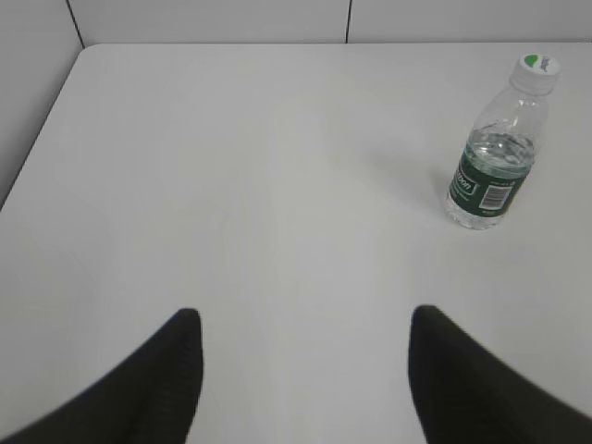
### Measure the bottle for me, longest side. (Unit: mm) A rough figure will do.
159 mm.

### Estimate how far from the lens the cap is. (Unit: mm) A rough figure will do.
344 mm.

